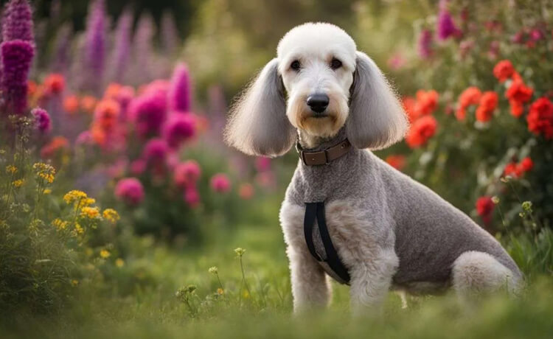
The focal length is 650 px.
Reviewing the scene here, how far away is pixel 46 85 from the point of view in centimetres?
573

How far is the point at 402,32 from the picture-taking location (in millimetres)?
10859

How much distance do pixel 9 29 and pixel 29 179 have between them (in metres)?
0.98

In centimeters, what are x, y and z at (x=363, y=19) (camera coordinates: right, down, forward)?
(157, -270, 1170)

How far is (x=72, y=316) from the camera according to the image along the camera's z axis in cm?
340

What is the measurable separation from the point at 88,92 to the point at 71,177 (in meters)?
1.92

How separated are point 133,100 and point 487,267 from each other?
13.8ft

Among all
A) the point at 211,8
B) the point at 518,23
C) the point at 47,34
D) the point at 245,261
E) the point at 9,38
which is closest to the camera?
the point at 9,38

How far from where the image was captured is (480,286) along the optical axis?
3.30 metres

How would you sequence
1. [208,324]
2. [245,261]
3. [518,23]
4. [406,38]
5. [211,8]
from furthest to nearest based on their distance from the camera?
[211,8] > [406,38] > [245,261] > [518,23] > [208,324]

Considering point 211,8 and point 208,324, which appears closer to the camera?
point 208,324

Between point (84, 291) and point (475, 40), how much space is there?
3789 mm

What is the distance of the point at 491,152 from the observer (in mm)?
5406

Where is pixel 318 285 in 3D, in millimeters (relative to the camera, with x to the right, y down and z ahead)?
(223, 622, 3479)

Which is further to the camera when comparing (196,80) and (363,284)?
(196,80)

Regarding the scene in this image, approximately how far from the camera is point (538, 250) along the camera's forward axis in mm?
3920

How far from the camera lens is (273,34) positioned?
15531 millimetres

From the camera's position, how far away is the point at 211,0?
647 inches

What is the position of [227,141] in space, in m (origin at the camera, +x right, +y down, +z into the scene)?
(-0.28, -0.16, 3.70)

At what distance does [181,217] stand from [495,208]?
3.23 metres

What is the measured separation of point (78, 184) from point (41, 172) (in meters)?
1.88

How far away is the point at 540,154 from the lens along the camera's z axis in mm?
4910

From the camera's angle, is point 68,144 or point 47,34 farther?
point 47,34
